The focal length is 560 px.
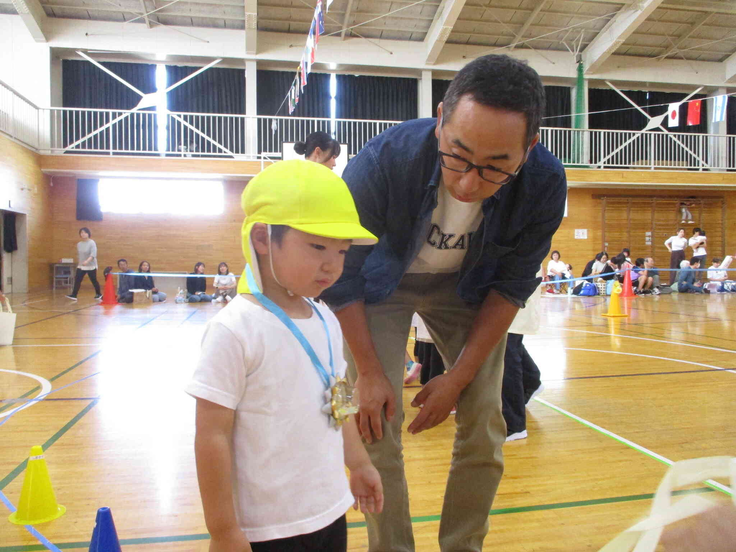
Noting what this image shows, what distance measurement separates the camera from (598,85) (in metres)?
15.2

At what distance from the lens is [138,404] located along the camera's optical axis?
329cm

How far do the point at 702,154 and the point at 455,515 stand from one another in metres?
16.6

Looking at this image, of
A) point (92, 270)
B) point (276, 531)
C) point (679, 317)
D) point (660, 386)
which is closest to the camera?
point (276, 531)

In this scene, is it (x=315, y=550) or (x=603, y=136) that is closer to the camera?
(x=315, y=550)

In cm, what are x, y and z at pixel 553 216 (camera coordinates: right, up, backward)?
(47, 15, -140)

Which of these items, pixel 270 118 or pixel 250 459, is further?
pixel 270 118

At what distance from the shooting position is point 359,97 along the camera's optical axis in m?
14.5

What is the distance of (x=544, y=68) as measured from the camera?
14.5 meters

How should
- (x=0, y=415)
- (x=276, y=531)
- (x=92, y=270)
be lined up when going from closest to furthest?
(x=276, y=531), (x=0, y=415), (x=92, y=270)

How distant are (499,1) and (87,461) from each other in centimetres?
1318

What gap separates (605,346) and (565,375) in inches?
58.7

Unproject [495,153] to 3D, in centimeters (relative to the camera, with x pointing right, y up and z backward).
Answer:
(26, 25, -113)

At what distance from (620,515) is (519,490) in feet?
1.18

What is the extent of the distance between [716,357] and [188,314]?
687 centimetres

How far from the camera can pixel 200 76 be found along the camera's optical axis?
1365cm

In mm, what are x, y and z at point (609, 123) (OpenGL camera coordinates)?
(6753, 4263, -15570)

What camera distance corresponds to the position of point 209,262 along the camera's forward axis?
13.5 m

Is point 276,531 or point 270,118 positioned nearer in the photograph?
point 276,531

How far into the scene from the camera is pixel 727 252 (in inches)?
609

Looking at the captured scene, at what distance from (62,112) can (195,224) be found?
3903 millimetres

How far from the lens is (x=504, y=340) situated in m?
1.54

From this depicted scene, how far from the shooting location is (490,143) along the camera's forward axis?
3.65 ft
